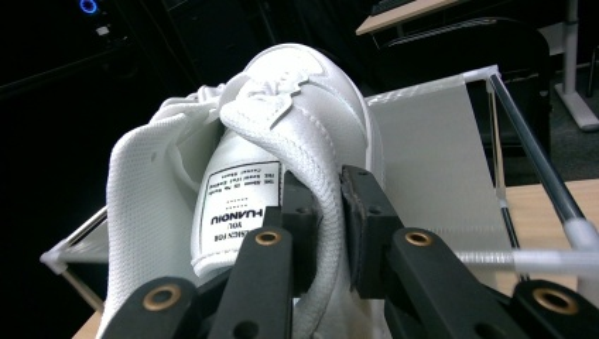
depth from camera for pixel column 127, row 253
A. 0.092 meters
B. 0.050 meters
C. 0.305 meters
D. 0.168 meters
A.
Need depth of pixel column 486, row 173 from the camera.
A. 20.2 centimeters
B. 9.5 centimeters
A.
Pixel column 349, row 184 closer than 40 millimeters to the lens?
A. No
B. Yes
A.
